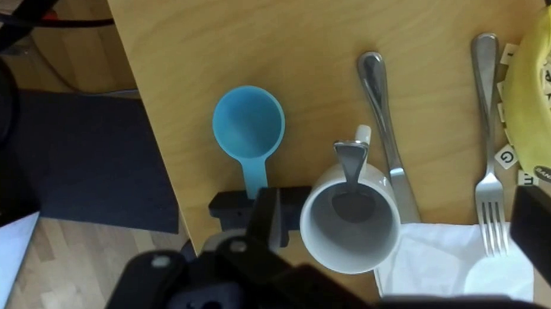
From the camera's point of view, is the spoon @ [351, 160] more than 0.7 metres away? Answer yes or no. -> No.
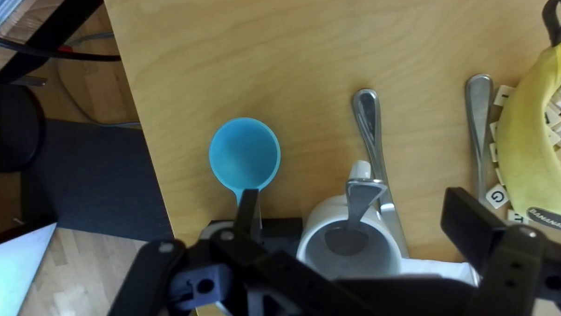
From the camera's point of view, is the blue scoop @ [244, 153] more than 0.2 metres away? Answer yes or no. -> Yes.
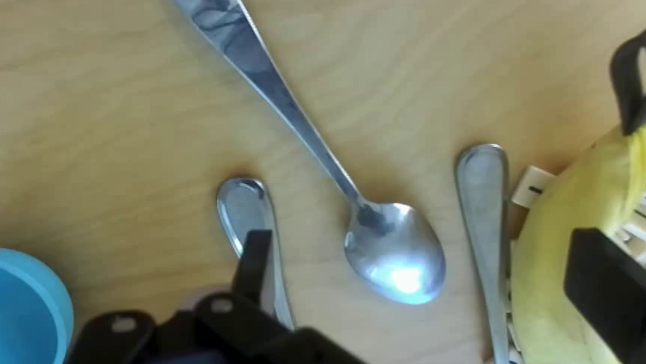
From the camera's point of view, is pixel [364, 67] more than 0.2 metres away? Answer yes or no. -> Yes.
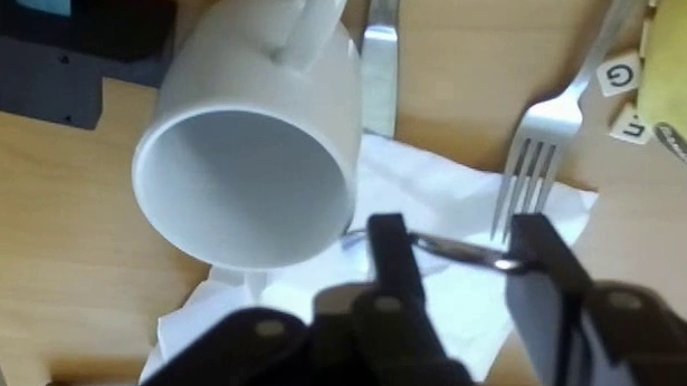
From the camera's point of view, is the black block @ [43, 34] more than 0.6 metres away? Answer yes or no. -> No.
